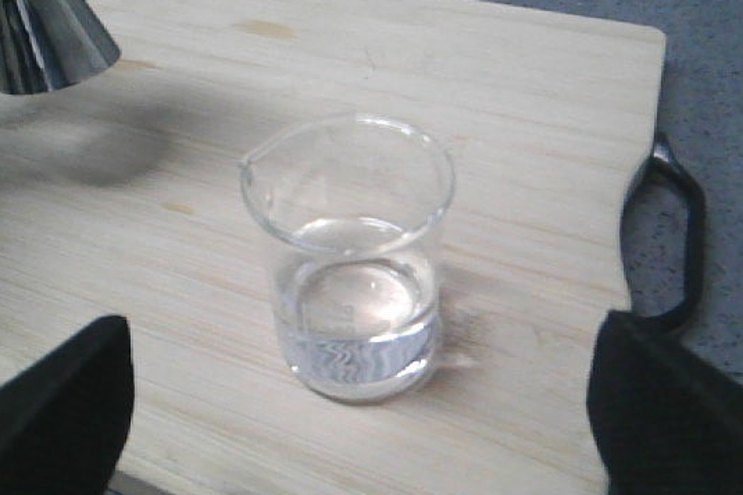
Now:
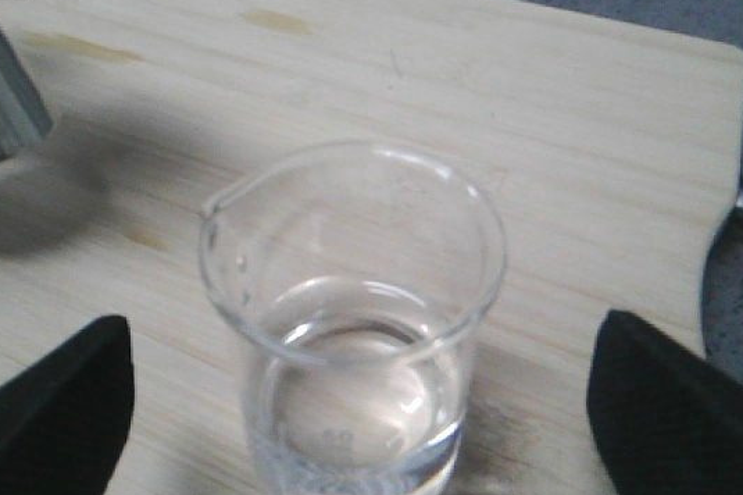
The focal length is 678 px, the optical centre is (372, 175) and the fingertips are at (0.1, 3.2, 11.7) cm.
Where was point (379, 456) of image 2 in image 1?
[375, 334]
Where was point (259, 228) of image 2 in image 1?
[278, 178]
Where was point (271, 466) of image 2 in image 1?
[297, 351]
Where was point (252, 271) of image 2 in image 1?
[277, 206]
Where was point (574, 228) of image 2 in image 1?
[520, 179]
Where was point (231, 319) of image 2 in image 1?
[271, 230]
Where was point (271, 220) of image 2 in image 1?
[286, 174]
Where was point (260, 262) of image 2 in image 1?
[280, 202]
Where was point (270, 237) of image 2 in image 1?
[287, 184]
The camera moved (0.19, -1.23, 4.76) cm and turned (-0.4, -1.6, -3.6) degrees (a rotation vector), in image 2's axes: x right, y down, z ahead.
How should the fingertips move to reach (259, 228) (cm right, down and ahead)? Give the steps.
Same point in image 1: (278, 178)
Lens distortion: small
With the camera's turn undone = (278, 178) rotated by (0.4, 1.6, 3.6) degrees = (297, 168)
Parallax in y = 168 - 228 = -60 px
Pixels from centre = 168 - 175 = -7 px
Depth = (focal length · move down - pixels from centre · move ahead) / parallax = (678 · (-1.23) - (-7) · 4.76) / (-60) = (-833.94 - (-33.32)) / (-60) = -800.62 / (-60) = 13.3 cm
Right of the camera = (x - centre x) · depth / focal length = (259 - 372) · 13.3 / 678 = -2.2 cm
Down from the camera = (y - centre y) · depth / focal length = (228 - 175) · 13.3 / 678 = 1.0 cm
From the fingertips = (right, down, depth) - fingertips = (-2.2, 1.0, 13.3) - (0.1, 3.2, 11.7) = (-2.3, -2.2, 1.6) cm
Is that point where the fingertips would close? no
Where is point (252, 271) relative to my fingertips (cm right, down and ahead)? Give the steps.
Same point in image 1: (277, 206)
Lens distortion: small
With the camera's turn undone = (277, 206) rotated by (0.4, 1.6, 3.6) degrees = (295, 196)
Parallax in y = 196 - 271 = -75 px
Pixels from centre = 196 - 175 = 21 px
Depth = (focal length · move down - pixels from centre · move ahead) / parallax = (678 · (-1.23) - 21 · 4.76) / (-75) = (-833.94 - 99.96) / (-75) = -933.9 / (-75) = 12.5 cm
Right of the camera = (x - centre x) · depth / focal length = (252 - 372) · 12.5 / 678 = -2.2 cm
Down from the camera = (y - centre y) · depth / focal length = (271 - 175) · 12.5 / 678 = 1.8 cm
From the fingertips = (right, down, depth) - fingertips = (-2.2, 1.8, 12.5) - (0.1, 3.2, 11.7) = (-2.3, -1.4, 0.8) cm
Is that point where the fingertips would close? maybe
